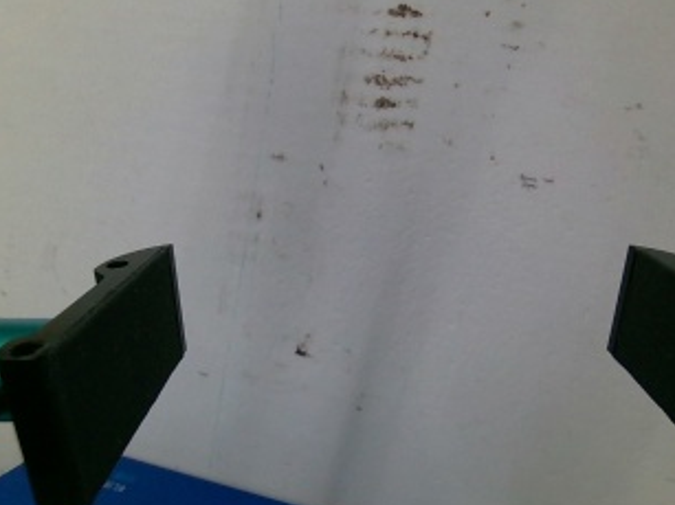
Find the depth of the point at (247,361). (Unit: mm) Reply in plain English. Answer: Along the camera's viewing axis, the point at (247,361) is 261 millimetres out.
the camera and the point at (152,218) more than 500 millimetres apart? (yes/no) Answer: no
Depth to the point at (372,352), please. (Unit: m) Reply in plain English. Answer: Looking through the camera, the point at (372,352) is about 0.249 metres away.
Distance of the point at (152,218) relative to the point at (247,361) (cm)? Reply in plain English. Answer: The point at (247,361) and the point at (152,218) sit about 9.3 centimetres from each other.
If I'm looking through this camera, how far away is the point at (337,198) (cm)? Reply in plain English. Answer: The camera is separated from the point at (337,198) by 24.6 centimetres.
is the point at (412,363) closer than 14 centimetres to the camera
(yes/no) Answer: no
